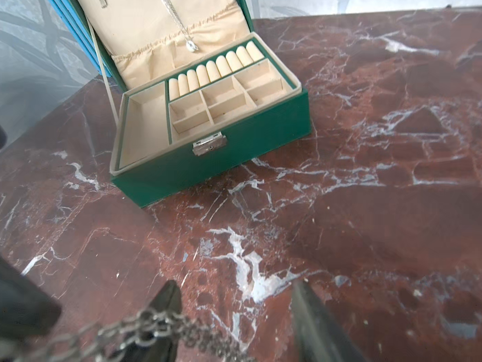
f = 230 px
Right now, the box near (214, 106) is 0.215 m from the gripper tips.
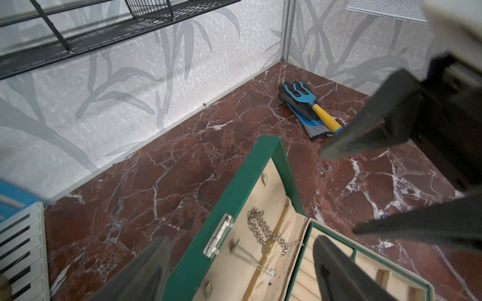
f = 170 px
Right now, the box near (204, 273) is 0.050 m from the gripper tips.
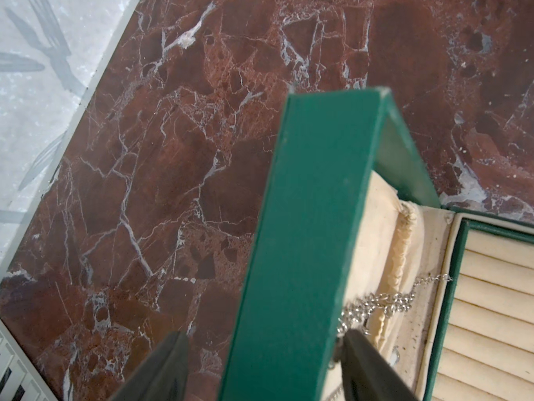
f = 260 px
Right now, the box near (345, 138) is 0.073 m from the gripper tips.
